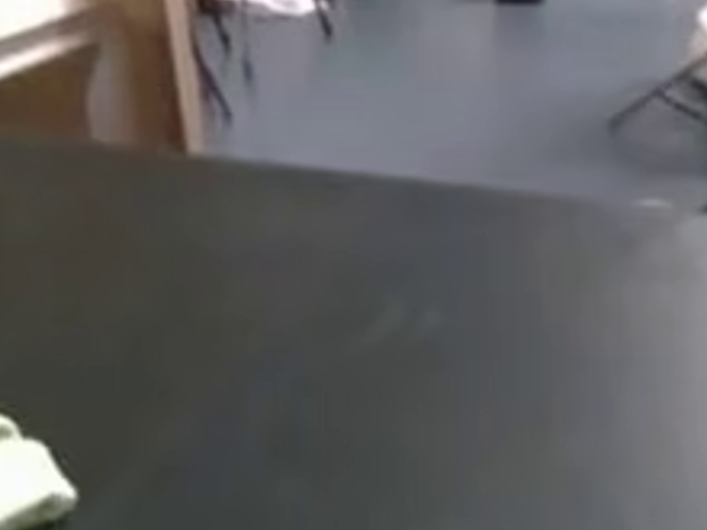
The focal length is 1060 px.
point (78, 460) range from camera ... 38.4 centimeters
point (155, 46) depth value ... 120.9 centimeters
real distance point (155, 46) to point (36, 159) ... 56.3 centimeters
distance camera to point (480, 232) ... 55.7 centimeters
